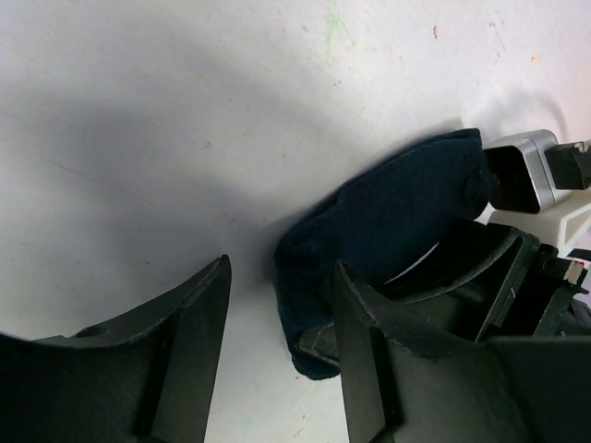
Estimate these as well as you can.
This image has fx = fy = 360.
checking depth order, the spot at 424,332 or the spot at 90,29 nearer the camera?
the spot at 424,332

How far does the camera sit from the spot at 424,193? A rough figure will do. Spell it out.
nineteen centimetres

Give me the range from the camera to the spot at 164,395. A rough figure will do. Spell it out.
eight centimetres

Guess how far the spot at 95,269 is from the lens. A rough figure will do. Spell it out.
twelve centimetres

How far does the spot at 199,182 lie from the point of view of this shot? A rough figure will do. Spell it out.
thirteen centimetres

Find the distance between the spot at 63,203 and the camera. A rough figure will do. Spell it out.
eleven centimetres

